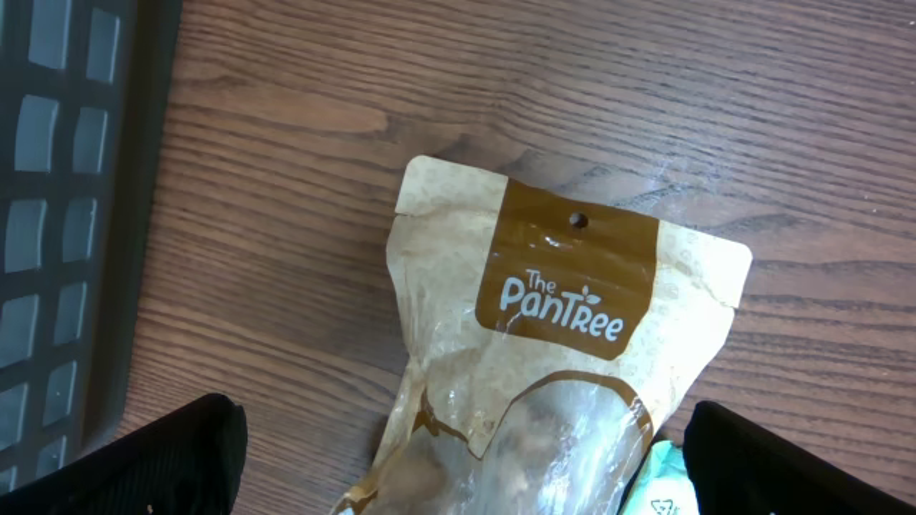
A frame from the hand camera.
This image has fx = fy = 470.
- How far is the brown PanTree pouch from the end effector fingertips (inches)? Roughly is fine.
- 4 inches.
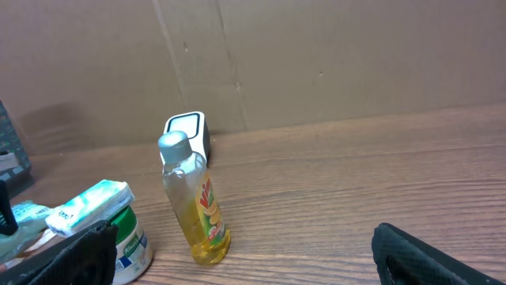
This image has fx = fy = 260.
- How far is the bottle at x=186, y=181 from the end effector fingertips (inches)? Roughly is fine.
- 7 inches.
